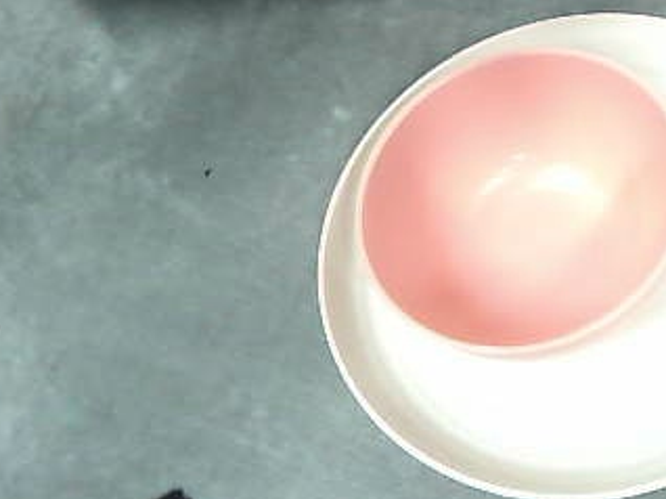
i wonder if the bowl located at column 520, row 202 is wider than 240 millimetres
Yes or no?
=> No.
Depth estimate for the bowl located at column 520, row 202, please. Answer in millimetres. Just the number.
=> 400
